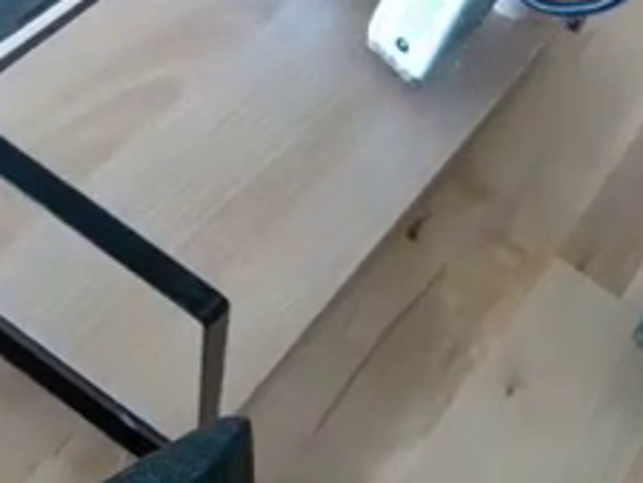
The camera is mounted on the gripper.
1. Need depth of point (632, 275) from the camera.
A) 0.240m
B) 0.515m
B
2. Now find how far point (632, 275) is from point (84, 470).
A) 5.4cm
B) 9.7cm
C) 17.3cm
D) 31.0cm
D
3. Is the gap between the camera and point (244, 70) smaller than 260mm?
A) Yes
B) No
B
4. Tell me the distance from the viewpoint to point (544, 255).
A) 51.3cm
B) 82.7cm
A
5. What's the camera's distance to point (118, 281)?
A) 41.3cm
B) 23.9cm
A
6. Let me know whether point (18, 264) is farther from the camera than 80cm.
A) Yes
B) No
B
